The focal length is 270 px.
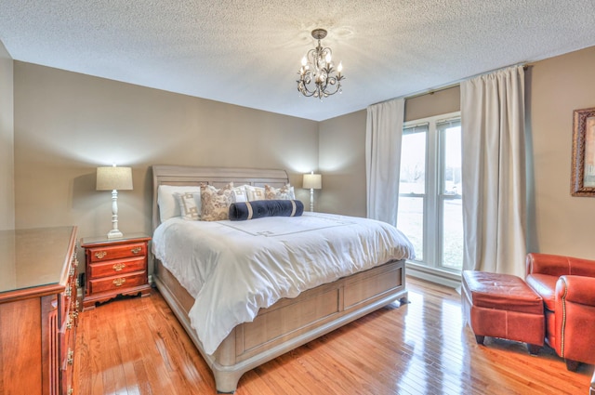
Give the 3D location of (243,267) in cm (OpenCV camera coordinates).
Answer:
(-35, 45, 173)

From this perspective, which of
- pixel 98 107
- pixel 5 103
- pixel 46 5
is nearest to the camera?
pixel 46 5

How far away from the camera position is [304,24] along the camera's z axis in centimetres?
212

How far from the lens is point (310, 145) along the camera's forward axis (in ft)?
17.0

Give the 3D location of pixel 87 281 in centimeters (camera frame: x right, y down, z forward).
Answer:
(-212, 85, 271)

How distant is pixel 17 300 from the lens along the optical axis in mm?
885

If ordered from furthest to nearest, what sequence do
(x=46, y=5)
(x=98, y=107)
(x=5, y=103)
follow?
(x=98, y=107)
(x=5, y=103)
(x=46, y=5)

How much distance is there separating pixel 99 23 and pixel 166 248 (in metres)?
1.99

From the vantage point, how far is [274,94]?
3.71m

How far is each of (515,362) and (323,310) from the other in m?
1.42

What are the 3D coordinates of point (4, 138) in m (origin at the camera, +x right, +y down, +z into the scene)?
(-2.63, -0.53, 2.41)

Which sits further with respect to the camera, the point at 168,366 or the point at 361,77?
the point at 361,77

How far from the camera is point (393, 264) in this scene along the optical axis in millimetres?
2814

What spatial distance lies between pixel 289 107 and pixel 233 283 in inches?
131

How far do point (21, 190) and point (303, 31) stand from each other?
10.4 feet

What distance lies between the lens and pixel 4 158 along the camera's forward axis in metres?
2.39

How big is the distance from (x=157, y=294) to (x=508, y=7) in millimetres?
4200

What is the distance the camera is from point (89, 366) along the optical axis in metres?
1.89

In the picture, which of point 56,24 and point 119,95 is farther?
point 119,95

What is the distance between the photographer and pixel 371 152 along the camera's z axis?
421 centimetres

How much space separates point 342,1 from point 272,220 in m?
1.99

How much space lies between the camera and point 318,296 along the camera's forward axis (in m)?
2.20

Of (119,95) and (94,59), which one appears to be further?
(119,95)
